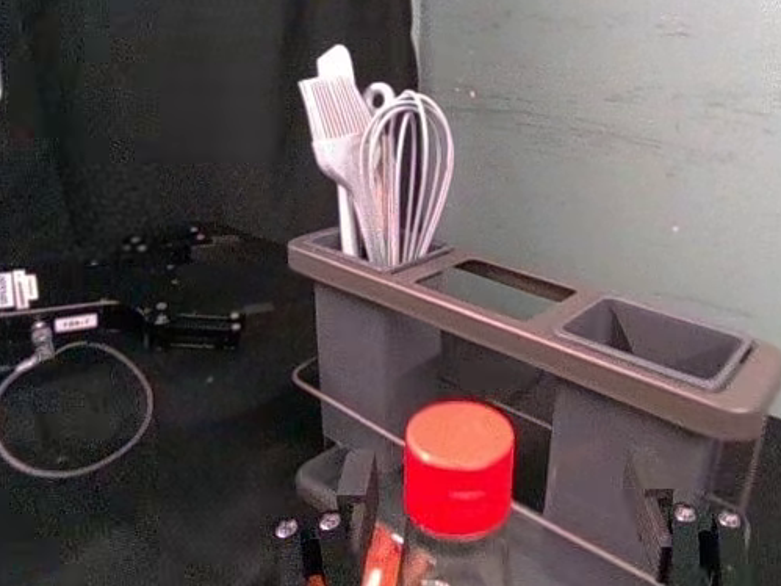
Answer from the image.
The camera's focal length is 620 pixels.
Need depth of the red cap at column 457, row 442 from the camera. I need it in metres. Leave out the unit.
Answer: 0.157
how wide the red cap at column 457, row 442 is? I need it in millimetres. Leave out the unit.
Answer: 27
